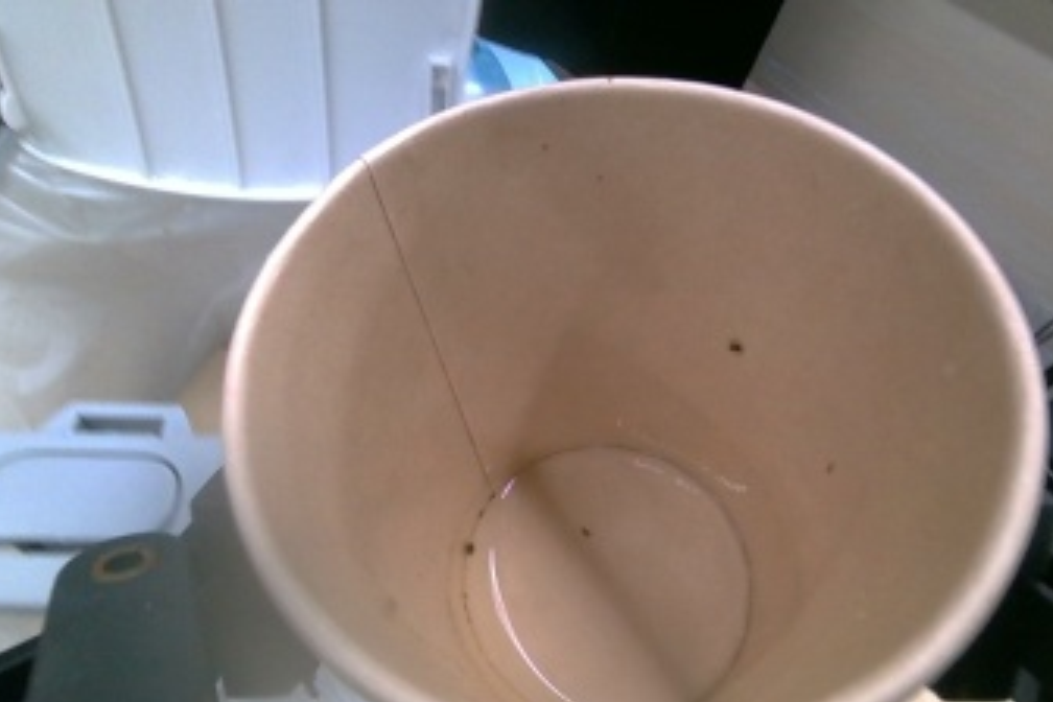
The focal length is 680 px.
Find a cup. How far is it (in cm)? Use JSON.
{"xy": [612, 390], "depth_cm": 16.3}
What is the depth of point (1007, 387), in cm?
6.8
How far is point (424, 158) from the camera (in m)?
0.094
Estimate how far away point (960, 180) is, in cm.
142.7
